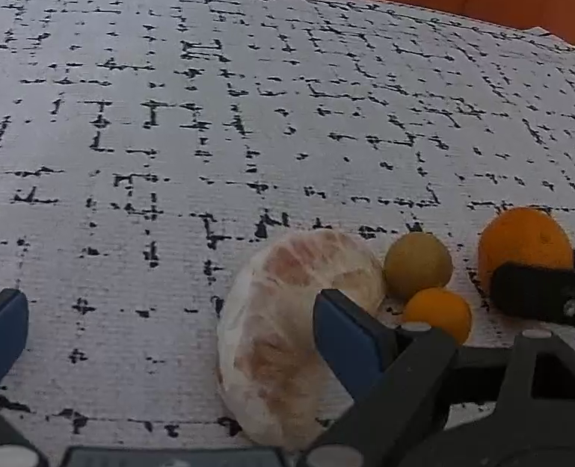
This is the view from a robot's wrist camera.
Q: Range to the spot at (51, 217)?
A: About 189 millimetres.
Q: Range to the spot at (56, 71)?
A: About 267 millimetres.
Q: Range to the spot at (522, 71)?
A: About 413 millimetres.
